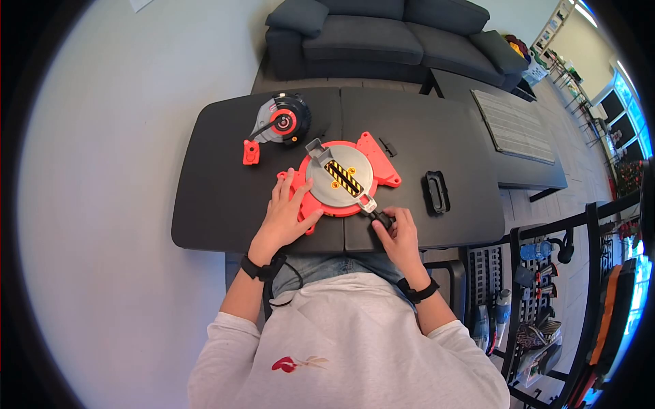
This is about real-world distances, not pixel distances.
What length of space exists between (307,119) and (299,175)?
15.0 cm

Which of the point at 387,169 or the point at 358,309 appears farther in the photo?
the point at 387,169

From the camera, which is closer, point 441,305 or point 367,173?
point 441,305

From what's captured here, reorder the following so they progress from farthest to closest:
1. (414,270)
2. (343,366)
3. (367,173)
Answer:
(367,173)
(414,270)
(343,366)

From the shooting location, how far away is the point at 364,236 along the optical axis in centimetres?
46.2

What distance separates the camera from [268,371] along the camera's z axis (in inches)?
8.11

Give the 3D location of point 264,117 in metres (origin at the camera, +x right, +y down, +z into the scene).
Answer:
(-0.171, -0.214, 0.436)

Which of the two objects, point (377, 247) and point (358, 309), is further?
point (377, 247)

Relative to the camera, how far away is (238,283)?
0.34 m

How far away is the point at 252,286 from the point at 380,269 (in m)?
0.31

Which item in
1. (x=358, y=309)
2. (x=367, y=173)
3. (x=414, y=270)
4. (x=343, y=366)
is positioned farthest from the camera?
(x=367, y=173)

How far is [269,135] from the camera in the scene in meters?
0.46

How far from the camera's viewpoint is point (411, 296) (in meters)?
0.39

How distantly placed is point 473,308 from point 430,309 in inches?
36.59

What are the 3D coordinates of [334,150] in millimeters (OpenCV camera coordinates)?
(-6, -132, 462)

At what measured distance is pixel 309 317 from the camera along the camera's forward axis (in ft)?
1.21

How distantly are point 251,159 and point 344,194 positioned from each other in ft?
0.79

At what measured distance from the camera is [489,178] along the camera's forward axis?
506 millimetres

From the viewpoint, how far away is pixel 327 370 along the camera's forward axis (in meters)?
0.21

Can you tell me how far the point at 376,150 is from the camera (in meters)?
0.47

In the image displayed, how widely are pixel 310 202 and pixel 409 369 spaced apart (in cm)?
36.0

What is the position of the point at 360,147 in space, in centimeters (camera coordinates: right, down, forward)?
(5.4, -14.3, 47.2)

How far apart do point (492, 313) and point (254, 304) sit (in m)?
1.32
